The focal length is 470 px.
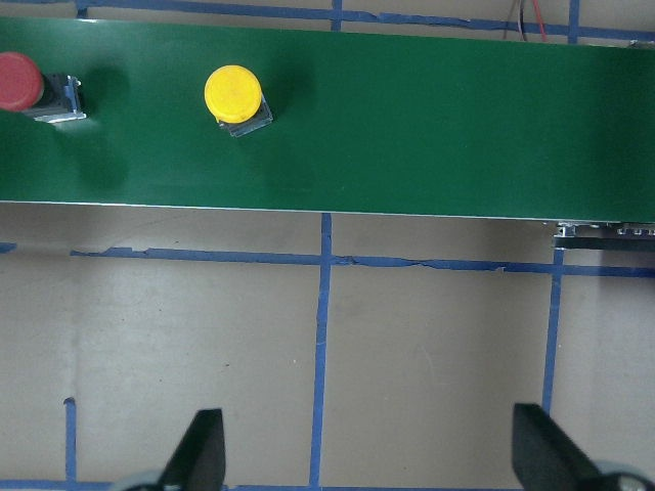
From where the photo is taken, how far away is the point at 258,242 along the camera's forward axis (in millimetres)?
467

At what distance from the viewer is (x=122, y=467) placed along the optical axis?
47.7 cm

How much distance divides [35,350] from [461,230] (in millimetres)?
438

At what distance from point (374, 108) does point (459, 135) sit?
7.5 centimetres

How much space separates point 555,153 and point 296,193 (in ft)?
0.727

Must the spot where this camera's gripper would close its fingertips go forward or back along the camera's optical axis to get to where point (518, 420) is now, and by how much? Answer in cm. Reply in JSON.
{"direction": "back", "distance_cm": 1.9}

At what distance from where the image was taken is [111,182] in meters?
0.387

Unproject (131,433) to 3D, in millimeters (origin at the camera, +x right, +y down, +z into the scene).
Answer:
(-203, 192, 475)

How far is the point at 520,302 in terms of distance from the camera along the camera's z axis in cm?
48.2

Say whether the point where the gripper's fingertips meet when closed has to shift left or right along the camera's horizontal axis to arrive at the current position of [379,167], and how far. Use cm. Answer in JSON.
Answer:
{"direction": "right", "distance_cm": 2.7}

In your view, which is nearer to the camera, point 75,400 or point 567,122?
point 567,122

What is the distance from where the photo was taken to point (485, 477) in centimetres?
49.4

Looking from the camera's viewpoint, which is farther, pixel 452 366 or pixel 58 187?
pixel 452 366

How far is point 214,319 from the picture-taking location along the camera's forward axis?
1.544ft

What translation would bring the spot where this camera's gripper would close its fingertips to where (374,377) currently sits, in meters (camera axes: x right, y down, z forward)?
(0.031, 0.078, 0.322)

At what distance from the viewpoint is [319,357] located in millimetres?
478

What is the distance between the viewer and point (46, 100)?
1.130ft

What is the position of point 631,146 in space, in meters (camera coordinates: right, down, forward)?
(0.255, -0.082, 0.402)

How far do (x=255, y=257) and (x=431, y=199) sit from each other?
181 millimetres

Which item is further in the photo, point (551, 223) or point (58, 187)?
point (551, 223)

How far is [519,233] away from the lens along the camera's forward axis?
477 mm

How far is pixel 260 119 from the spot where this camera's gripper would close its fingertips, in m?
0.274

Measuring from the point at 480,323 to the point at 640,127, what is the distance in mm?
228

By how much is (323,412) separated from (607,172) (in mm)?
347

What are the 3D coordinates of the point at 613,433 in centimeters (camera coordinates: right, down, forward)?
(29.6, 20.1, 49.6)
